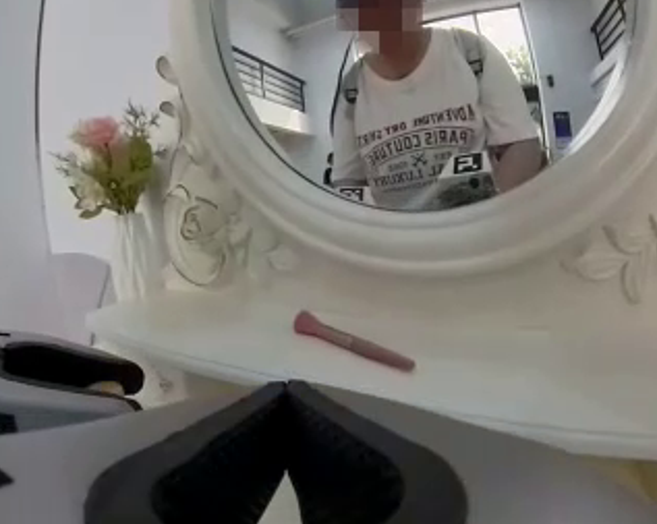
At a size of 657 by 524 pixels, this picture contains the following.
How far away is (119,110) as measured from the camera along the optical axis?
16.76 inches

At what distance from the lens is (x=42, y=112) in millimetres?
657

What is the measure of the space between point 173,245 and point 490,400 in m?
0.392

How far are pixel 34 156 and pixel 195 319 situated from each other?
3.099 feet

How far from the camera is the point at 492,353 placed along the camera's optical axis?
8.98 inches

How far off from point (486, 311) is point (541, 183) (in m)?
0.109

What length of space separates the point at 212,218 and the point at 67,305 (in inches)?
22.94

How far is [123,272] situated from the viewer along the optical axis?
415 mm

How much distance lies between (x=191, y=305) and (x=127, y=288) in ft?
0.474

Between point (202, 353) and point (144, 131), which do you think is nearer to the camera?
point (202, 353)

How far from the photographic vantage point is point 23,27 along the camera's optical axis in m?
0.559

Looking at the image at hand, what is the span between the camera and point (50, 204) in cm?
70.8

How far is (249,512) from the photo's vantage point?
0.256 feet

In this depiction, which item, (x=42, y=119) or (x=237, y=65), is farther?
(x=42, y=119)

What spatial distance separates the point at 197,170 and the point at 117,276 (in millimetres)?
230

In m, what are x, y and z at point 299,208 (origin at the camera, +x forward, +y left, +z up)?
(0.289, 0.027, 0.050)

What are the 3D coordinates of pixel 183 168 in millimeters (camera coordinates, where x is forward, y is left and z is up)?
(358, 183, 117)

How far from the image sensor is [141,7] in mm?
349

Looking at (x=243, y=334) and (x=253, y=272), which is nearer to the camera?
(x=243, y=334)

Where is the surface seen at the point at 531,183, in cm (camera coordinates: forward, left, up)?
(21.8, -15.7, 5.7)

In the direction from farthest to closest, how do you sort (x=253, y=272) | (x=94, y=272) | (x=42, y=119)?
(x=42, y=119)
(x=94, y=272)
(x=253, y=272)

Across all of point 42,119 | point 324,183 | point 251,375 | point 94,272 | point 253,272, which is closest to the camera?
point 251,375

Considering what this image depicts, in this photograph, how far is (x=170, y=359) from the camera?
253mm
